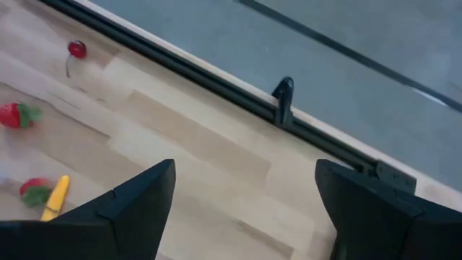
**How far would the fingers have to move in a straight line to touch the small red strawberry seen at <18, 115> in centimeters? Tell me briefly.**
The gap is 31.8 centimeters.

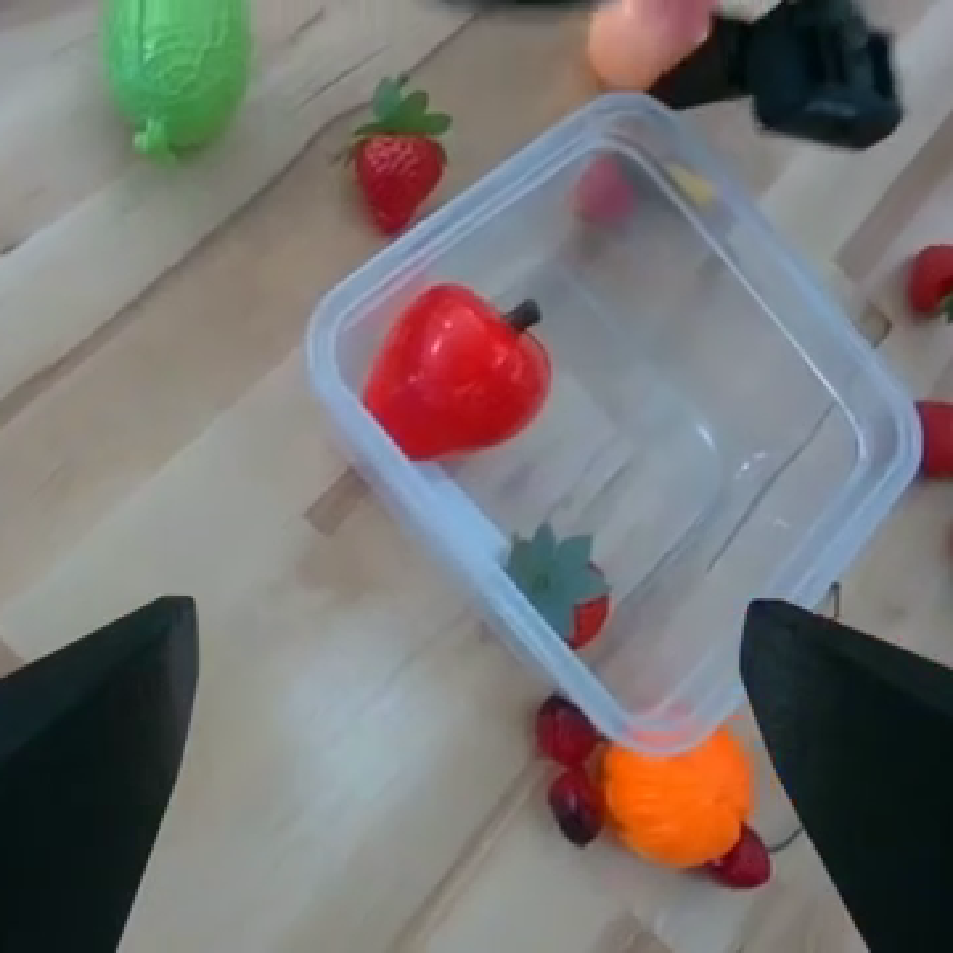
**How far would the fingers have to move in a straight line to touch the lime-green fruit seen at <181, 43> in centimeters? Tell me briefly.**
The gap is 24.9 centimeters.

